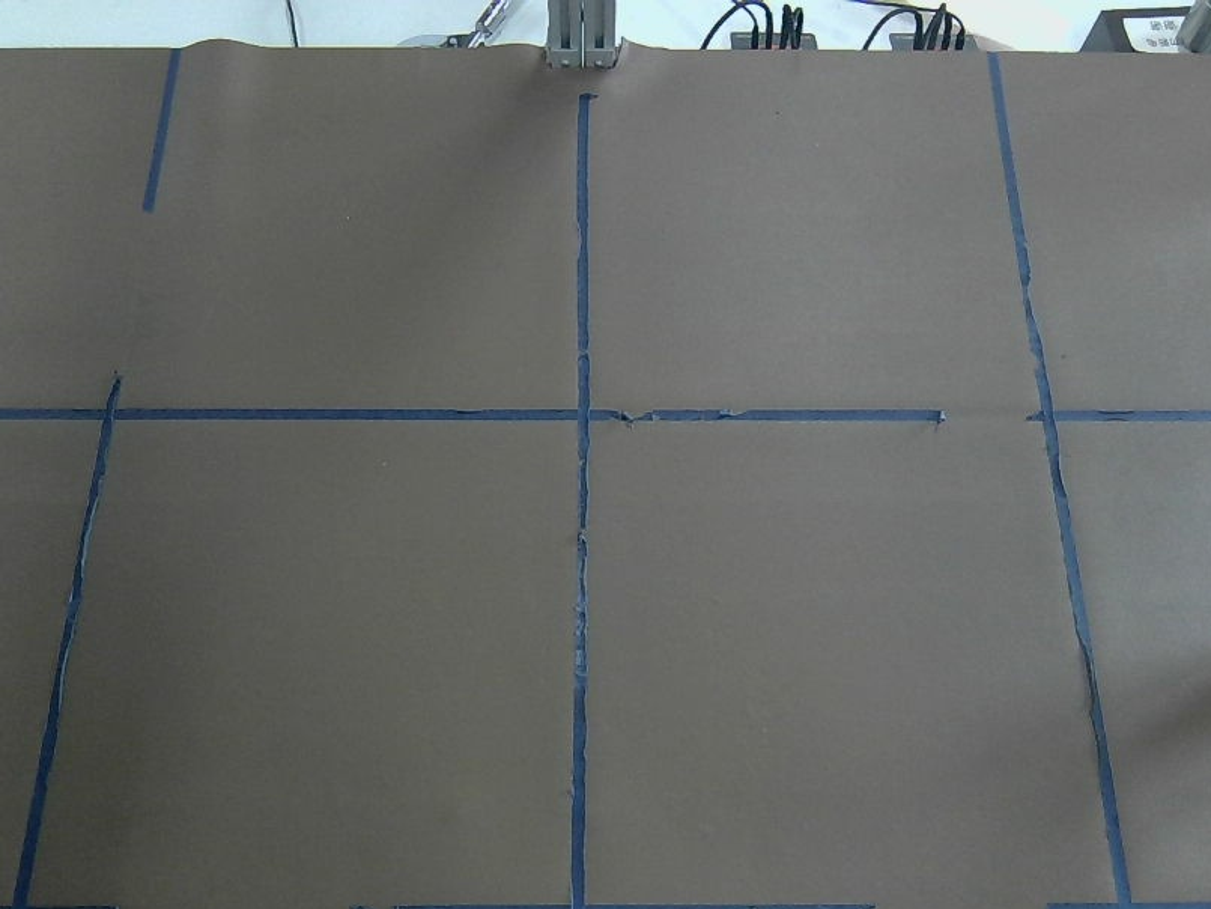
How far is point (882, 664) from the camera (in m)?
0.823
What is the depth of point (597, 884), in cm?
76.4
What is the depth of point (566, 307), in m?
0.934
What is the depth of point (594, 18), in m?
0.977
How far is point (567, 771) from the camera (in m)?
0.791
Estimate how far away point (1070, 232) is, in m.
0.971
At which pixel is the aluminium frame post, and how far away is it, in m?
(581, 33), 0.990 m
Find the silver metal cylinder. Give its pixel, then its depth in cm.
(1208, 26), 107.7 cm
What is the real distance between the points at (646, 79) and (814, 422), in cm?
39.8
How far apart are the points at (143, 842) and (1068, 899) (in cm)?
67.9
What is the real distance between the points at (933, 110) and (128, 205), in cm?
77.4
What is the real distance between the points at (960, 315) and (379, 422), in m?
0.525
